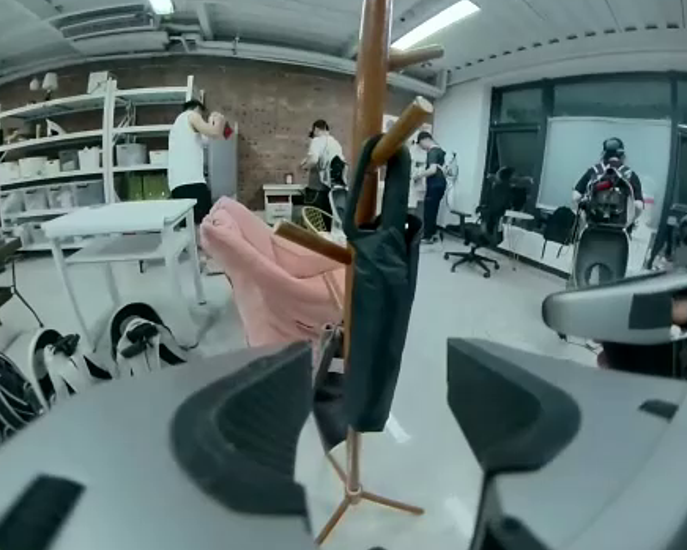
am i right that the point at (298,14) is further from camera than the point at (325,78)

no

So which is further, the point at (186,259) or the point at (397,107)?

the point at (397,107)

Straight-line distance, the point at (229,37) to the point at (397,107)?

8.9 ft

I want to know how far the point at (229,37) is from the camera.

6.5 ft

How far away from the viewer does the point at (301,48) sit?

7.9 ft

